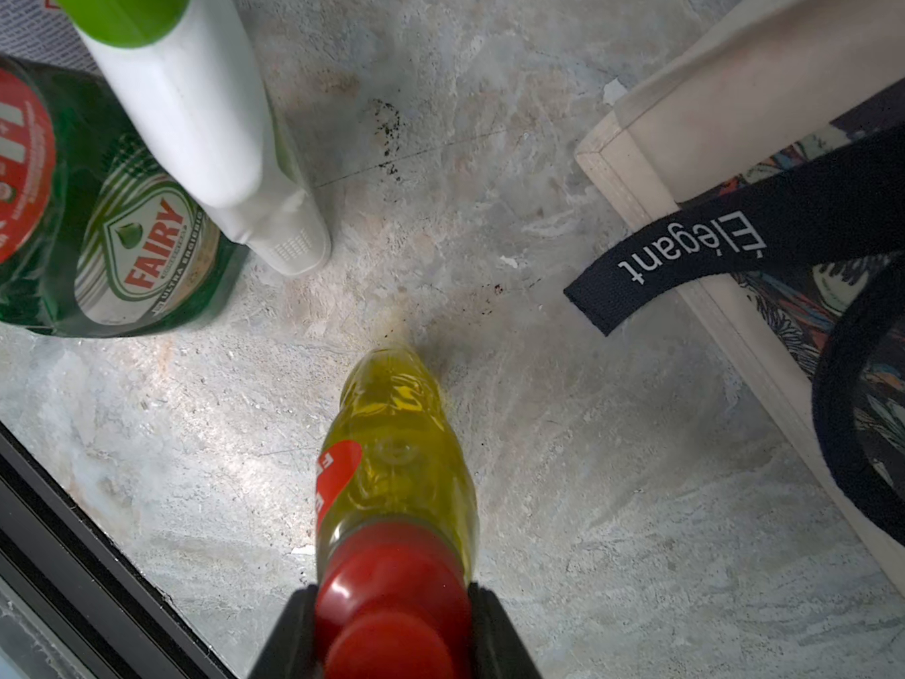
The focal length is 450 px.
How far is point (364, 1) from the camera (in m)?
0.27
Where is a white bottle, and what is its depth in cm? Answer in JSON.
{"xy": [151, 11], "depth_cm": 9.5}
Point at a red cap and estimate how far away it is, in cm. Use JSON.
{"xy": [392, 609], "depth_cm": 7.1}
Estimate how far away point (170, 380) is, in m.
0.28
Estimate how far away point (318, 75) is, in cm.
27.0
